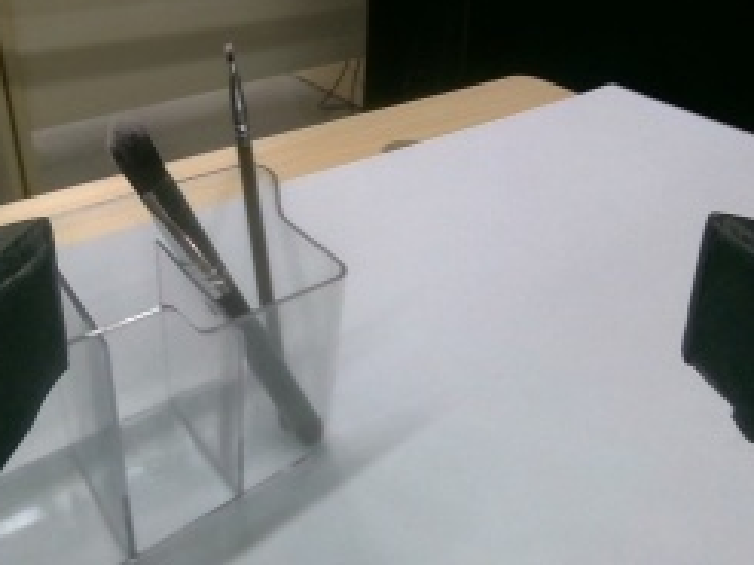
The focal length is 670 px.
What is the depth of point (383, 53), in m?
1.473
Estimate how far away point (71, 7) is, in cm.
139.2
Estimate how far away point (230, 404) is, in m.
0.211
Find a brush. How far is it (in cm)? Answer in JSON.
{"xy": [129, 145], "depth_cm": 21.0}
